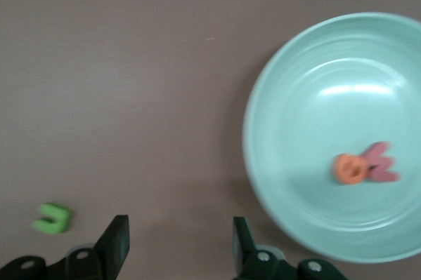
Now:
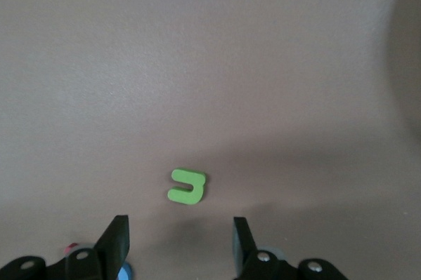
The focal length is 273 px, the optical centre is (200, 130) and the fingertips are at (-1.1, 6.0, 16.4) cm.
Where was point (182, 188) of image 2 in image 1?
[47, 220]
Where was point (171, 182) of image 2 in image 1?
[38, 214]
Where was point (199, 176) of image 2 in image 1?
[63, 211]
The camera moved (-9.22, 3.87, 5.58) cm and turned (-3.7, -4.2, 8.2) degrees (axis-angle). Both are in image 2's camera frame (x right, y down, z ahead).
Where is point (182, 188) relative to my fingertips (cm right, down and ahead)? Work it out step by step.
Match in image 1: (47, 220)
Lens distortion: small
Corrected for the turn = (47, 220) rotated by (3.7, 4.2, -8.2) degrees = (87, 216)
Parallax in x = 87 - 182 = -95 px
Pixels from centre = 87 - 200 = -113 px
Depth = (focal length * move right - pixels from centre * move ahead) / parallax = (273 * (-9.22) - (-113) * 5.58) / (-95) = (-2517.06 - (-630.54)) / (-95) = -1886.52 / (-95) = 19.9 cm
Right of the camera = (x - centre x) * depth / focal length = (182 - 200) * 19.9 / 273 = -1.3 cm
Down from the camera = (y - centre y) * depth / focal length = (188 - 130) * 19.9 / 273 = 4.2 cm
Offset = (right, down, depth) - fingertips = (-1.3, 4.2, 19.9) - (-1.1, 6.0, 16.4) = (-0.2, -1.8, 3.5) cm
Between the fingers? no
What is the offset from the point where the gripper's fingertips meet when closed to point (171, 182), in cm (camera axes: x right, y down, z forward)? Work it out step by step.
Match in image 1: (38, 214)
Lens distortion: small
Corrected for the turn = (38, 214) rotated by (3.7, 4.2, -8.2) degrees = (78, 212)
Parallax in x = 78 - 171 = -93 px
Pixels from centre = 78 - 200 = -122 px
Depth = (focal length * move right - pixels from centre * move ahead) / parallax = (273 * (-9.22) - (-122) * 5.58) / (-93) = (-2517.06 - (-680.76)) / (-93) = -1836.3 / (-93) = 19.7 cm
Right of the camera = (x - centre x) * depth / focal length = (171 - 200) * 19.7 / 273 = -2.1 cm
Down from the camera = (y - centre y) * depth / focal length = (182 - 130) * 19.7 / 273 = 3.8 cm
Offset = (right, down, depth) - fingertips = (-2.1, 3.8, 19.7) - (-1.1, 6.0, 16.4) = (-1.0, -2.2, 3.3) cm
Between the fingers? no
